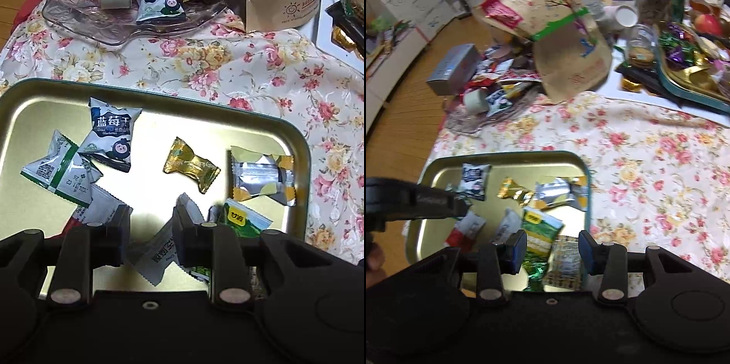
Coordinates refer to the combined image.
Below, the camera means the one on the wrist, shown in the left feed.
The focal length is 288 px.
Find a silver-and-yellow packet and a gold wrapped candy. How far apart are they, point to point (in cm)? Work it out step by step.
Silver-and-yellow packet: at (262, 178), depth ~ 24.3 cm
Gold wrapped candy: at (190, 169), depth ~ 25.3 cm
Gap across the image ~ 6.5 cm
Depth gap = 25.3 - 24.3 = 1.0 cm
Distance = sqrt(gap across the image**2 + depth gap**2) = sqrt(6.5**2 + 1.0**2) = 6.6 cm
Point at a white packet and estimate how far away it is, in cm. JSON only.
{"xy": [154, 257], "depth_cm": 22.4}
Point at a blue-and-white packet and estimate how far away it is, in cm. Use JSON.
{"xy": [109, 134], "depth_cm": 24.6}
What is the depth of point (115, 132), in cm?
24.7
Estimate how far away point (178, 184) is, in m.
0.26
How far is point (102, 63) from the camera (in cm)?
28.1
